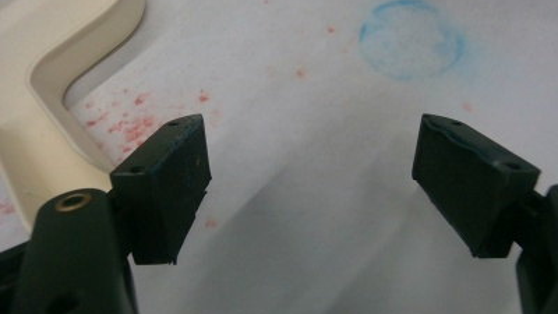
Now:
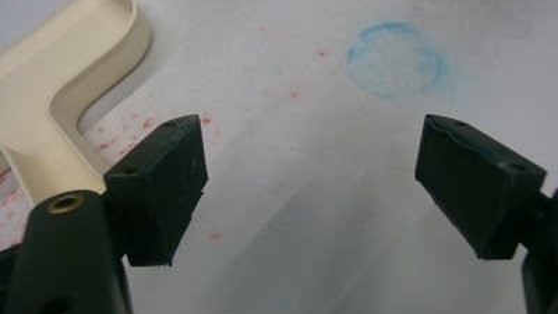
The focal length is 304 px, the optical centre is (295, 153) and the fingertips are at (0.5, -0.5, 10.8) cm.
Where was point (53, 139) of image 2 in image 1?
[36, 114]
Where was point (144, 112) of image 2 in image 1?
[136, 87]
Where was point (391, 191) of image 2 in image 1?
[402, 180]
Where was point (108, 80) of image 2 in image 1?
[97, 51]
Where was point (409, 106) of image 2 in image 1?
[425, 89]
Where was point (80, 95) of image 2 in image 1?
[66, 66]
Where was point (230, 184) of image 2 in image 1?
[229, 168]
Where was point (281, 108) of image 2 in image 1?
[285, 87]
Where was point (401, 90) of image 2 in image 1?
[416, 71]
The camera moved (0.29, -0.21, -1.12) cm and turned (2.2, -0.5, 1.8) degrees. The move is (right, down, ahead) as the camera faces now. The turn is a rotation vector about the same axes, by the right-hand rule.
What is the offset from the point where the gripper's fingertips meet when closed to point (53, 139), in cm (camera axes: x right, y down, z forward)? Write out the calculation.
In image 1: (36, 114)
Lens distortion: small
Without the rotation = (36, 114) rotated by (-2.2, 0.5, -1.8) degrees = (41, 134)
Shift in x = 41 - 53 = -12 px
Pixels from centre = 41 - 295 = -254 px
Depth = (focal length * move right - pixels from centre * move ahead) / shift = (304 * 0.29 - (-254) * (-1.12)) / (-12) = (88.16 - 284.48) / (-12) = -196.32 / (-12) = 16.4 cm
Right of the camera ~ -13.3 cm
Down from the camera ~ -0.8 cm
Offset = (right, down, depth) - fingertips = (-13.3, -0.8, 16.4) - (0.5, -0.5, 10.8) = (-13.8, -0.3, 5.6) cm
Between the fingers? no
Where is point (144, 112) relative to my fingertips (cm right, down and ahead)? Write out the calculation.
In image 1: (136, 87)
Lens distortion: small
Without the rotation = (136, 87) rotated by (-2.2, 0.5, -1.8) degrees = (139, 104)
Shift in y = 104 - 112 = -8 px, too small to triangulate
Depth by eye ~ 16.2 cm
Right of the camera = (x - centre x) * depth / focal length = (144 - 295) * 16.2 / 304 = -8.0 cm
Down from the camera = (y - centre y) * depth / focal length = (112 - 153) * 16.2 / 304 = -2.2 cm
Offset = (right, down, depth) - fingertips = (-8.0, -2.2, 16.2) - (0.5, -0.5, 10.8) = (-8.5, -1.7, 5.4) cm
Between the fingers? no
